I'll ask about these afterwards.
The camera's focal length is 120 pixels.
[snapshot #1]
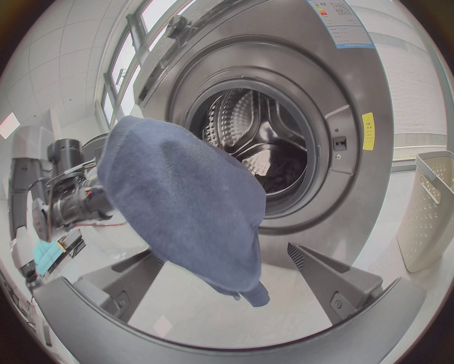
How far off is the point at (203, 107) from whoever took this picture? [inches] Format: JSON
{"value_in": 9.7}

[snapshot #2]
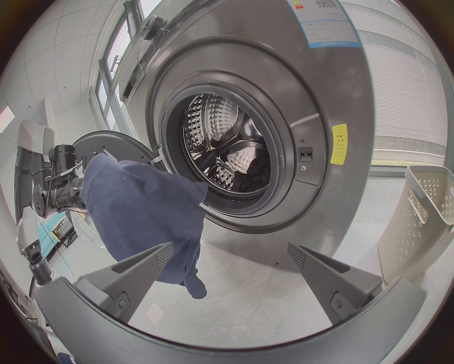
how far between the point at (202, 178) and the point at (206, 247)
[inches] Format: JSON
{"value_in": 16.6}

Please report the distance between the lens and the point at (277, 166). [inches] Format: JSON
{"value_in": 7.7}

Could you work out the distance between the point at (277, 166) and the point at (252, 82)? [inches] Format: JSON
{"value_in": 5.3}

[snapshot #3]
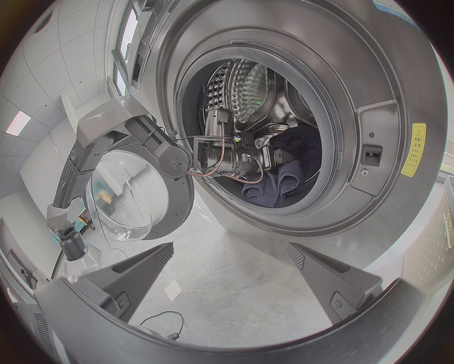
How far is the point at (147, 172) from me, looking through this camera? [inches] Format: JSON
{"value_in": 12.6}

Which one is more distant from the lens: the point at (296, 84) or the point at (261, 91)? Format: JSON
{"value": "point at (261, 91)"}

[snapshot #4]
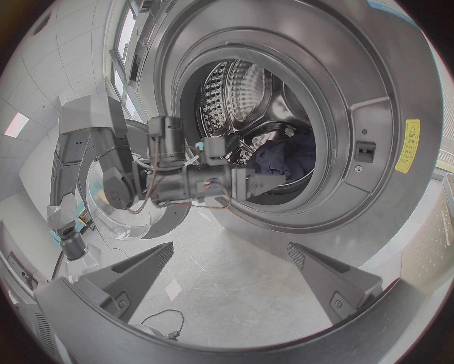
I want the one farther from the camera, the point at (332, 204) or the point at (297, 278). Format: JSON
{"value": "point at (297, 278)"}

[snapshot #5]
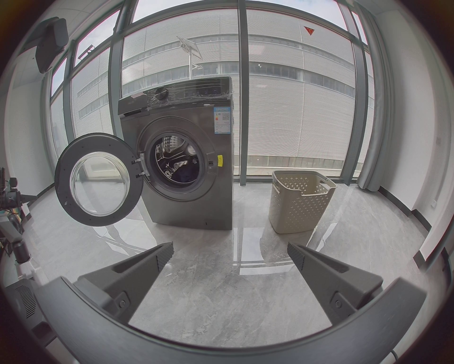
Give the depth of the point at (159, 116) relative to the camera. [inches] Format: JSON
{"value_in": 18.5}

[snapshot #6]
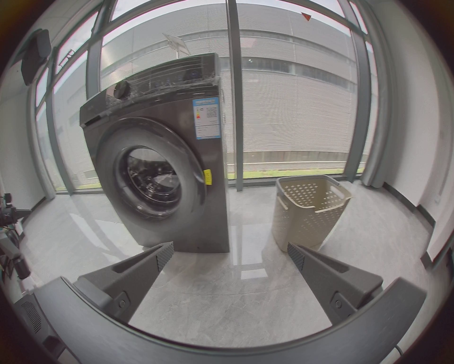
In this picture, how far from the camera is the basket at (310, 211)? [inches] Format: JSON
{"value_in": 16.9}

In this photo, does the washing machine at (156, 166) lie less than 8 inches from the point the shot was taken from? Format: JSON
{"value": false}

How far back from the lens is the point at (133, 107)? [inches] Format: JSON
{"value_in": 10.8}

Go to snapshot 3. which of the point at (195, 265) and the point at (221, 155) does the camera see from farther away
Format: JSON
{"value": "point at (195, 265)"}

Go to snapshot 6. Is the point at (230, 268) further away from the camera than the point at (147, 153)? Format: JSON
{"value": true}

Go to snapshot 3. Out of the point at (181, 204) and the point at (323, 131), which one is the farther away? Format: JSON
{"value": "point at (181, 204)"}

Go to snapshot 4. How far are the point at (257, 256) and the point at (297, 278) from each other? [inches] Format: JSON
{"value_in": 7.6}

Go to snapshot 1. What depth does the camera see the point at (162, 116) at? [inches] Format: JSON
{"value_in": 12.2}

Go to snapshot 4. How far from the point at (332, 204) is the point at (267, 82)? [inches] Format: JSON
{"value_in": 15.4}

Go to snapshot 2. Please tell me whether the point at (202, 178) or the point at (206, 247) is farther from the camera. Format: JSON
{"value": "point at (206, 247)"}

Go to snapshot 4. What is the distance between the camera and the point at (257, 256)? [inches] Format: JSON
{"value_in": 18.9}

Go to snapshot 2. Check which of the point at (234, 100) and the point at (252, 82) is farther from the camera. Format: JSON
{"value": "point at (234, 100)"}

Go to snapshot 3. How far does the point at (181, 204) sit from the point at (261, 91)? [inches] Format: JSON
{"value_in": 18.4}

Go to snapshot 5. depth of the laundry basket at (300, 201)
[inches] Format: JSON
{"value_in": 23.7}

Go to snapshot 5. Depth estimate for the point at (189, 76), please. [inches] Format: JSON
{"value_in": 37.8}

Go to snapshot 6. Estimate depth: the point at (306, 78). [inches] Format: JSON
{"value_in": 29.6}

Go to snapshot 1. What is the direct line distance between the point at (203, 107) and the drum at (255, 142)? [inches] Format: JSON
{"value_in": 12.6}

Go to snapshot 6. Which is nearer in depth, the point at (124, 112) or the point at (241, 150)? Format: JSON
{"value": "point at (124, 112)"}

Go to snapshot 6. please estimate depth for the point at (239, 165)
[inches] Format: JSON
{"value_in": 42.5}

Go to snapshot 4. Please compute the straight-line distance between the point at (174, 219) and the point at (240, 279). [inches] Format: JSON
{"value_in": 14.3}

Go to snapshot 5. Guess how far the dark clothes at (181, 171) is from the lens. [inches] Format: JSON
{"value_in": 25.8}

